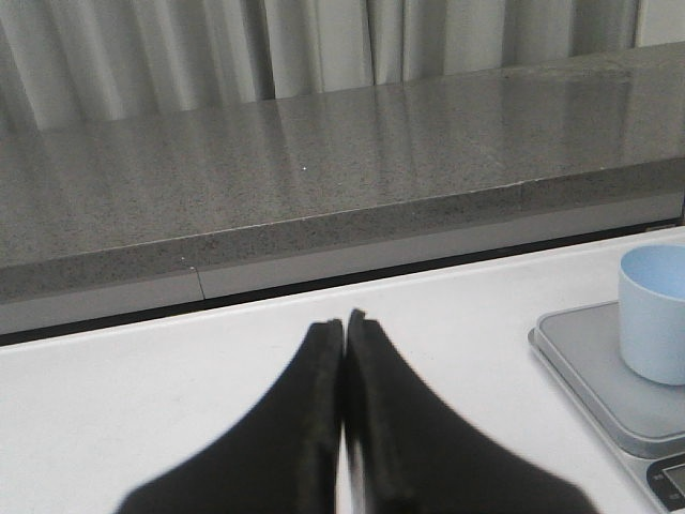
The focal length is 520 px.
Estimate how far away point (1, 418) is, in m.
0.479
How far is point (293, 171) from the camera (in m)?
0.700
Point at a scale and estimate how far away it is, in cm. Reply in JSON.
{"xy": [636, 412], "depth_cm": 36.5}
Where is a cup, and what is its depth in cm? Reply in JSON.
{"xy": [653, 270], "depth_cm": 39.6}
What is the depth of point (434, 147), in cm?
72.6
